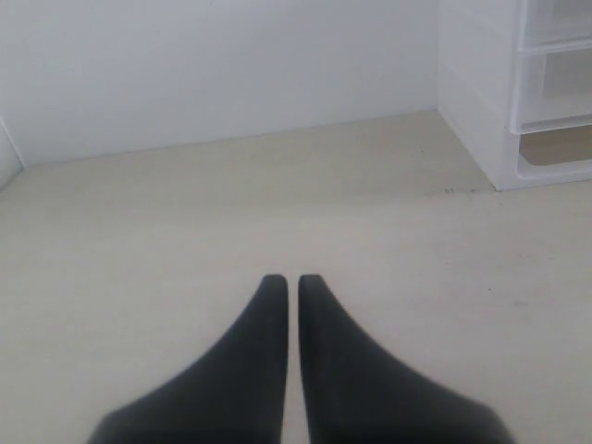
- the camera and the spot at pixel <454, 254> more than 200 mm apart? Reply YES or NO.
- YES.
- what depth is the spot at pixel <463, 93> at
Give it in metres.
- About 0.495 m.
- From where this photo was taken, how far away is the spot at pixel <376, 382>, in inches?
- About 2.5 in.
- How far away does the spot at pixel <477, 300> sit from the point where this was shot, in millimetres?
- About 318 mm.
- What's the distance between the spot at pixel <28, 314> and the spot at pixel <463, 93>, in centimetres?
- About 46.6 cm.
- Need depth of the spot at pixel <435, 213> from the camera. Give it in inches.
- About 16.2 in.
